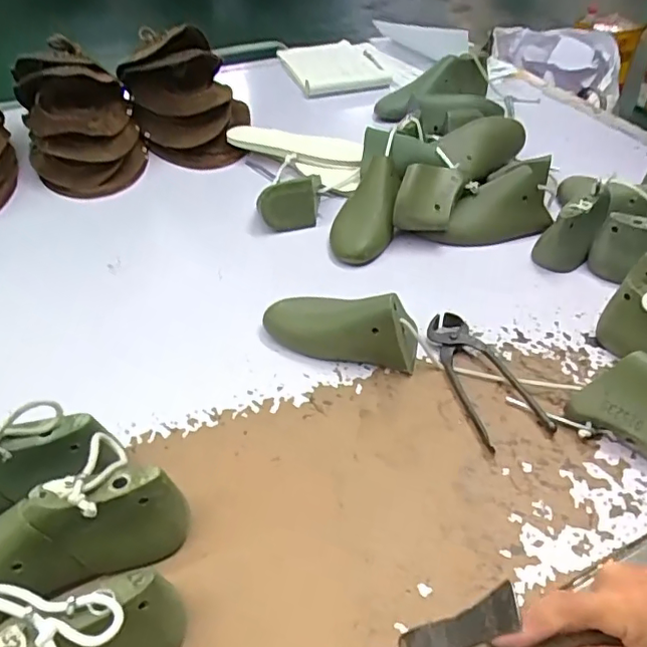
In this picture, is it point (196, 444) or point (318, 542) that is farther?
point (196, 444)

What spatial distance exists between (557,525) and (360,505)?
0.16 metres

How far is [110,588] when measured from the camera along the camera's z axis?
0.36 metres

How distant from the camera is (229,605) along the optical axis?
415mm

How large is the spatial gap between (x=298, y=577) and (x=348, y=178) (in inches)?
23.32

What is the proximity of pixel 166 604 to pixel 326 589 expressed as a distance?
4.69 inches

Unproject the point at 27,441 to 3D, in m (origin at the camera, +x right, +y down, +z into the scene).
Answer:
(-0.229, 0.092, 0.442)

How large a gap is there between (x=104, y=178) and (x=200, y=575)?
0.65 m

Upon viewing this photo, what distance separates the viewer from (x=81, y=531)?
407mm

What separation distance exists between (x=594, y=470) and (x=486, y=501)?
105 mm

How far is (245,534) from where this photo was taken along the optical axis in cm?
45.8

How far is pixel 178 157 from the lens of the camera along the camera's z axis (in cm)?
92.8

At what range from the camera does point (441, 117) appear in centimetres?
91.8

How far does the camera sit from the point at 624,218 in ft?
2.04

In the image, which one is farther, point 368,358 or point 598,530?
point 368,358

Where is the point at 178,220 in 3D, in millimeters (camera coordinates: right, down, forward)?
(-216, -154, 853)

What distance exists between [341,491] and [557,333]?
30.7cm

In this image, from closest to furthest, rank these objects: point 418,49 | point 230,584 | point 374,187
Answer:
point 230,584, point 374,187, point 418,49

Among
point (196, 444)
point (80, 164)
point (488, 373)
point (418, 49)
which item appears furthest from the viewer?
point (418, 49)

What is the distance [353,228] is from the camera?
757 mm

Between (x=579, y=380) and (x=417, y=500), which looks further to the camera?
(x=579, y=380)

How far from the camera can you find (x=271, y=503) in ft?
1.57

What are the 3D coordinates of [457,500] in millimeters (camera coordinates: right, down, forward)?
(114, 151, 469)
